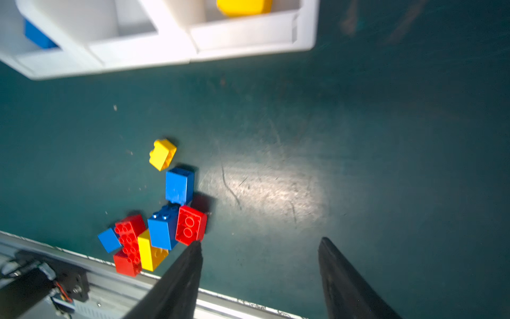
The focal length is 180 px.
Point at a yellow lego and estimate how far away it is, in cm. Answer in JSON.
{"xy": [153, 255], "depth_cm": 25.3}
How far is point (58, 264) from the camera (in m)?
0.350
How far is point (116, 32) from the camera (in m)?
0.216
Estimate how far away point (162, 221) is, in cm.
22.9
